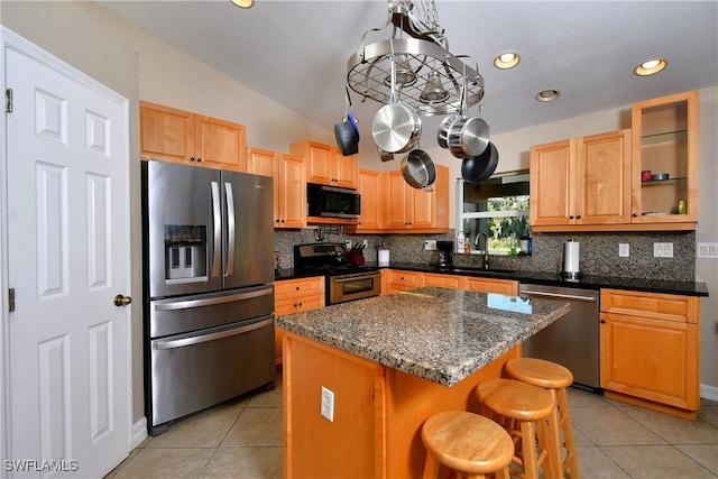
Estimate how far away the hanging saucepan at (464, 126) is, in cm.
146.8
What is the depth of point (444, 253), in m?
4.023
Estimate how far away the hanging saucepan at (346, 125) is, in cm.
159.4
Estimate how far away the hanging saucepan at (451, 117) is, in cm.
149.5
